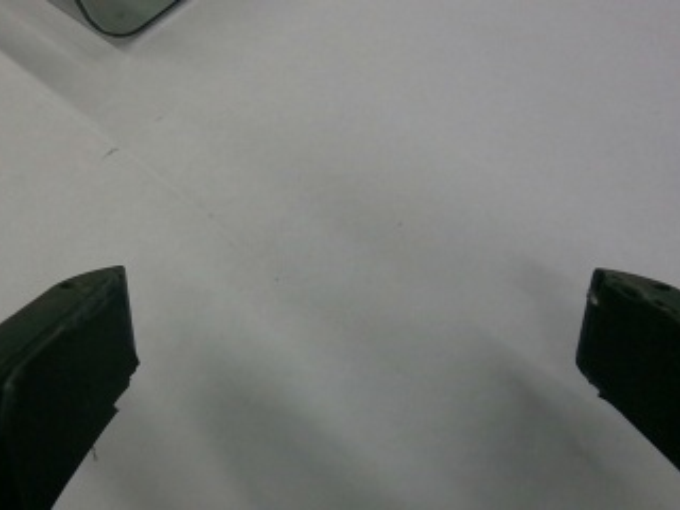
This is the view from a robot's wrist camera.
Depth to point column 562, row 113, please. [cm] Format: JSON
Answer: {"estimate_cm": 14.7}
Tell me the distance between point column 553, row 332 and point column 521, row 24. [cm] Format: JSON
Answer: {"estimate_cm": 11.1}
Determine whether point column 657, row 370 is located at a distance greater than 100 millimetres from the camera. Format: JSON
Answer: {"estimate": false}
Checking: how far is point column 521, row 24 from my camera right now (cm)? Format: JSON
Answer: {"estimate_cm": 16.4}
